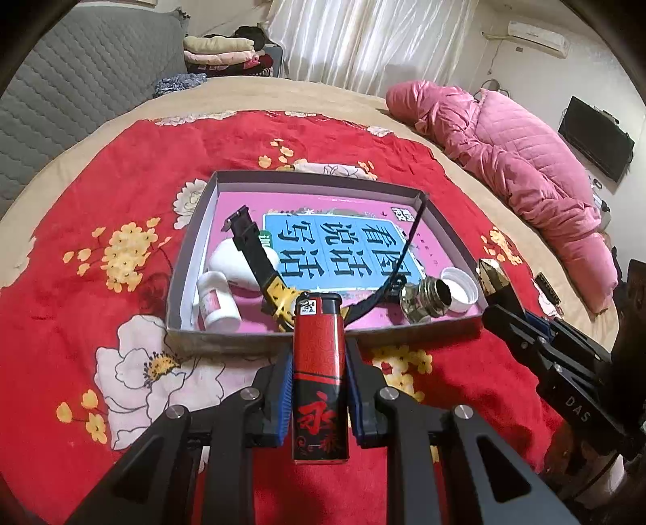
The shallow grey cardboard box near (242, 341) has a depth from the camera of 0.154 m.
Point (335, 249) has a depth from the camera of 0.258 m.
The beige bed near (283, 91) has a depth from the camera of 0.879 m.
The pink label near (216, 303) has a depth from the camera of 0.159 m.
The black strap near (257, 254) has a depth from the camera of 0.163 m.
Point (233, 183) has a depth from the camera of 0.291 m.
